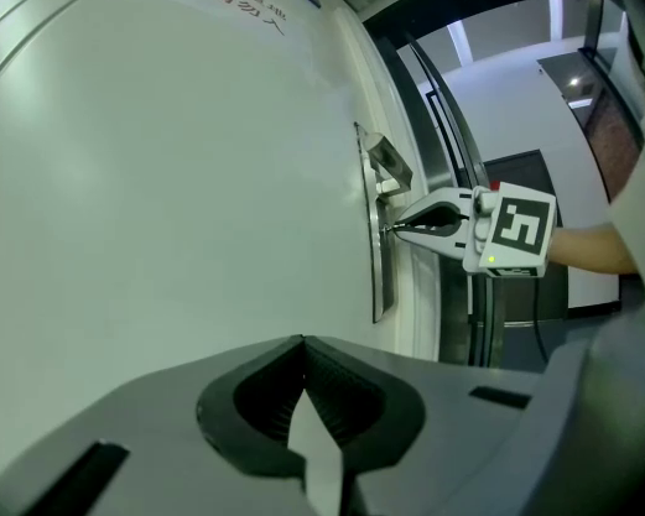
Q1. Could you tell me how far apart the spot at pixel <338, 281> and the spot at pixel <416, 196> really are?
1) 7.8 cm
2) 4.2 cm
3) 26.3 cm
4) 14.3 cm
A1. 3

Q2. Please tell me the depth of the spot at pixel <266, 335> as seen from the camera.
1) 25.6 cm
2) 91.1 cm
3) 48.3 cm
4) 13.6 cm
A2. 4

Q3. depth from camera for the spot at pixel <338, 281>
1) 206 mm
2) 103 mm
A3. 1

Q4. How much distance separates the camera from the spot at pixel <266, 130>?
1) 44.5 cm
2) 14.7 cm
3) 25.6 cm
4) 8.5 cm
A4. 2

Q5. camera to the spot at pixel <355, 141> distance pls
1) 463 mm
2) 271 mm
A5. 2

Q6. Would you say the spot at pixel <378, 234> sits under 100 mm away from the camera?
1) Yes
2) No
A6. 2

